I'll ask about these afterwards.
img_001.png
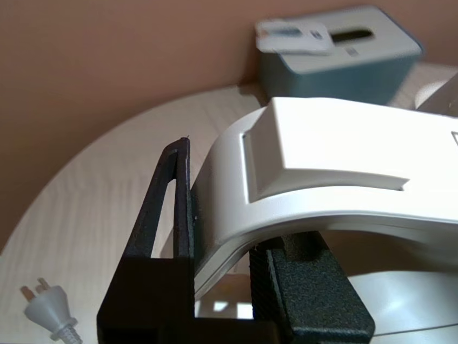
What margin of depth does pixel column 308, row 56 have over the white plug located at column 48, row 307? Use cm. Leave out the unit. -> 12.9
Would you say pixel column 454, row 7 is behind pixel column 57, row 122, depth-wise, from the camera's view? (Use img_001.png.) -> Yep.
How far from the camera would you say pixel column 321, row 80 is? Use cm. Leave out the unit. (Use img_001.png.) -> 44.5
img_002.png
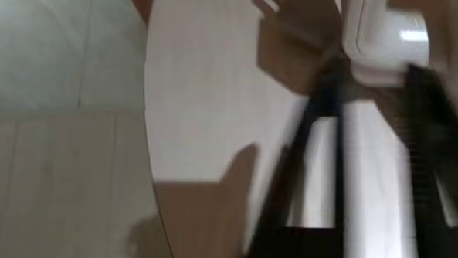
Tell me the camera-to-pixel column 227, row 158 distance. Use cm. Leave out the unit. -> 26.3
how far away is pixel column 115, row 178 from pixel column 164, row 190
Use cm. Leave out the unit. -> 89.3
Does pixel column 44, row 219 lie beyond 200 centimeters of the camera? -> Nope.
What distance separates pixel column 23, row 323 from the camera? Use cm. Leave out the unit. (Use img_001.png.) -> 31.2
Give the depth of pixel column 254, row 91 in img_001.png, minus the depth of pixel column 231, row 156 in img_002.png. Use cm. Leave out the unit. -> 27.4
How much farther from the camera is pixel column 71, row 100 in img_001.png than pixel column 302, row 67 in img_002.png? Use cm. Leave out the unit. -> 18.8
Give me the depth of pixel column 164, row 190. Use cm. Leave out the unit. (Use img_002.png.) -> 26.3
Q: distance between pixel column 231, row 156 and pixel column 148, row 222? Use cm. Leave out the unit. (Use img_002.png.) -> 86.5
